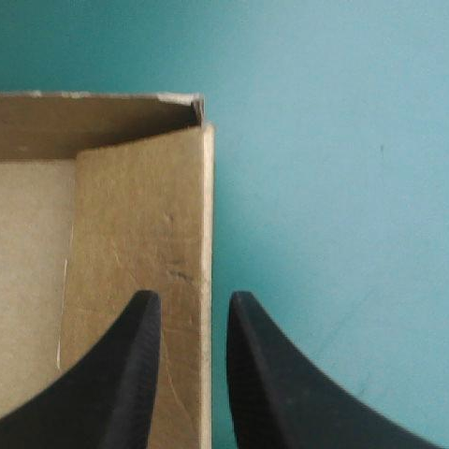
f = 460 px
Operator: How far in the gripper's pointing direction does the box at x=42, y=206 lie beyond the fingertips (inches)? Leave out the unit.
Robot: 6.5
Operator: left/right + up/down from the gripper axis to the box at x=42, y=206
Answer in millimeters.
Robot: left 92, down 30
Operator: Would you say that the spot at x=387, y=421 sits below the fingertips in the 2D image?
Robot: yes
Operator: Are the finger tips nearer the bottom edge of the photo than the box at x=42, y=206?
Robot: yes
